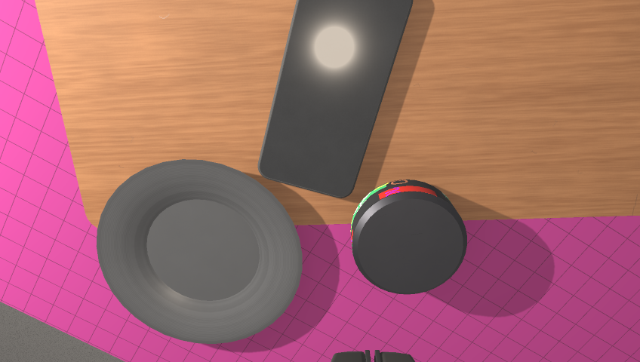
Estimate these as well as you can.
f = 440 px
how far apart the can at 407,237 and point 579,243
Report lengths in cm. Number only.
15.0
What's the distance from my viewpoint to the phone at 330,91 in cm? Number only.
31.3
Between the plate at 199,251 and the phone at 330,91, how far is it in cm? Number only.
17.1
Which one is less deep in the scene, the plate at 199,251 or point 124,17?
point 124,17
Which one is more in the foreground, point 432,351 or the can at 407,237?
can at 407,237
What's the distance to point 222,178 from the camera position in cm? Number only.
33.3
